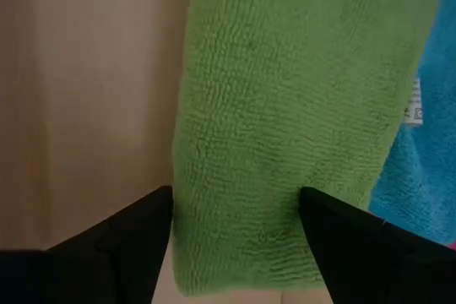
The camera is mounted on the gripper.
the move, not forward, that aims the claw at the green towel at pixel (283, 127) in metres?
Right 0.013 m; up 0.032 m.
